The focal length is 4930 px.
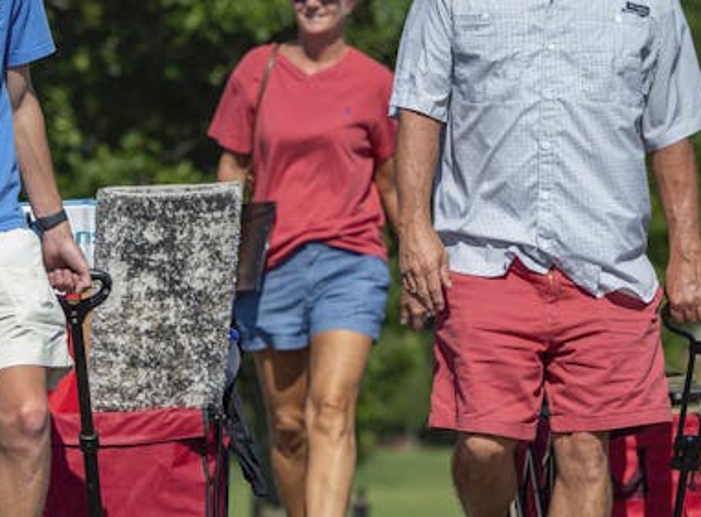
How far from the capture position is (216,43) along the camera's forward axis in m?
40.5

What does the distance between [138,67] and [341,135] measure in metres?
25.5

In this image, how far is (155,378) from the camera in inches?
511

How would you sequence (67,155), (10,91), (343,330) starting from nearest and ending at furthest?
(10,91), (343,330), (67,155)

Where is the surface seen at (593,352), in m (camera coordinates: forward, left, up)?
(12.42, -0.61, -0.24)

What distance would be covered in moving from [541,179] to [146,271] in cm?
128

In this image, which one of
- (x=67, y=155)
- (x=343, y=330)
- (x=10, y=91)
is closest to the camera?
(x=10, y=91)

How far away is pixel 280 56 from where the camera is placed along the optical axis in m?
17.2

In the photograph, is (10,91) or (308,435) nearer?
(10,91)

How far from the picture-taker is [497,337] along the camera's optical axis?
12.4 m

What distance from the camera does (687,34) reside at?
12.9 metres

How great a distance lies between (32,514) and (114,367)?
135 centimetres

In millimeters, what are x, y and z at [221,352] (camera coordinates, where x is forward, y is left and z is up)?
(12965, 338, -247)

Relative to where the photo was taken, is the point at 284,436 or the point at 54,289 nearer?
the point at 54,289

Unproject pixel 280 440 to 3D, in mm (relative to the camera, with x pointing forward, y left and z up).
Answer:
(17446, 247, -644)

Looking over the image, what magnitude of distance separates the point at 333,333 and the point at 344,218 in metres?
0.40

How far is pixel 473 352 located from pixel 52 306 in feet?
4.30

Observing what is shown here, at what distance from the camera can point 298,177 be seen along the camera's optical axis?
16.9 m

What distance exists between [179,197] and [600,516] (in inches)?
57.6

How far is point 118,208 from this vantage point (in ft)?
42.8

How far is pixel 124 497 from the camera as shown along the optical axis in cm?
1242

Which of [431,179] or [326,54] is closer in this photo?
[431,179]

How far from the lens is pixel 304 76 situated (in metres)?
17.1
